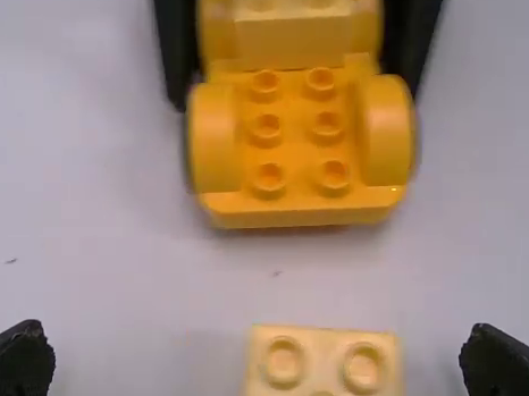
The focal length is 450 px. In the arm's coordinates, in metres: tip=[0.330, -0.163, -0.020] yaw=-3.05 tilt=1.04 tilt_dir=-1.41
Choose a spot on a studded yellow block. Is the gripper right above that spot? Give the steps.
Studded yellow block: at (325, 389)
Spot straight below the gripper: (254, 347)
Gap right in the image ≈ 0.014 m
Gap up in the image ≈ -0.008 m
Image right, in the arm's axes = (cos(yaw), sin(yaw)) = (cos(-3.05), sin(-3.05)) = (-0.996, -0.091)
Image up, in the arm's axes = (-sin(yaw), cos(yaw)) = (0.091, -0.996)
Move = gap right × image right + gap up × image up = 0.014 × (-0.996, -0.091) + (-0.008) × (0.091, -0.996) = (-0.015, 0.007) m
Goal = tip + move = (0.330, -0.163) + (-0.015, 0.007) = (0.315, -0.156) m
Distance to move = √((-0.015)² + 0.007²) = 0.017 m
Lined up (within 0.02 m)? 0.017 < 0.02, so yes
